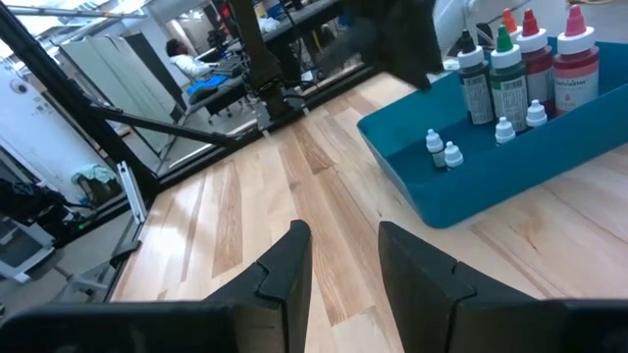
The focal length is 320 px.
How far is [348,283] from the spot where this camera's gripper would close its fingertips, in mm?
218

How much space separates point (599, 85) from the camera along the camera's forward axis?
336 millimetres

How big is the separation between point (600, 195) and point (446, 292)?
298mm

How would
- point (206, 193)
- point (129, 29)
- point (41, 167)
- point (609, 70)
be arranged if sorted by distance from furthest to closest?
point (129, 29) > point (41, 167) > point (206, 193) > point (609, 70)

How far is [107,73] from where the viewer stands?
386.2 centimetres

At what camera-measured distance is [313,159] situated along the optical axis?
1.819 ft

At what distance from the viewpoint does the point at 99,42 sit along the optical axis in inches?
150.94

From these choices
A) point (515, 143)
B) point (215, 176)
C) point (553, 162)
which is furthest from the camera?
point (215, 176)

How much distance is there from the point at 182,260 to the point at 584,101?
539mm

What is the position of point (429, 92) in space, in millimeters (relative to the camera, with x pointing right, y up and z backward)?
(153, 114, -422)

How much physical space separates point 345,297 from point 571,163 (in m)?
0.246

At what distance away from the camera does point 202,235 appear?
511 millimetres

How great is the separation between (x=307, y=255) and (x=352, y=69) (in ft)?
2.554

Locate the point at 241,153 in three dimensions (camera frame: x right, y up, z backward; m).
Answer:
(-0.169, 0.057, -0.736)

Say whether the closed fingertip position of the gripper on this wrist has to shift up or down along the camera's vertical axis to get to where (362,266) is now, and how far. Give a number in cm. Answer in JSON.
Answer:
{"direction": "down", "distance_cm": 7.0}

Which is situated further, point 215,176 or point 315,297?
point 215,176

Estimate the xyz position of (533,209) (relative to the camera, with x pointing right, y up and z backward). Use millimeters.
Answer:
(198, -28, -284)

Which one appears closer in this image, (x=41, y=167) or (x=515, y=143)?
(x=515, y=143)

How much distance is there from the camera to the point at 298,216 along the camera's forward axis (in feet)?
1.438

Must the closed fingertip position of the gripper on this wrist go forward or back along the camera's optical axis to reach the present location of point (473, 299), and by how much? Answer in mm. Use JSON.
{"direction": "back", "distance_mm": 52}

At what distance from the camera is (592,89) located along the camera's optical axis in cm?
30.8

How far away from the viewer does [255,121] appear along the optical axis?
833 mm

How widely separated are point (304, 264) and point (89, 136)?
0.777m

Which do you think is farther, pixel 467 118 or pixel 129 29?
pixel 129 29

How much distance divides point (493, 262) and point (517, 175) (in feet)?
0.283

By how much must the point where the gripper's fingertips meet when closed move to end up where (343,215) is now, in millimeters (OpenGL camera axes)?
(26, -28, -288)

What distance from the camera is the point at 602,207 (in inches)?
10.11
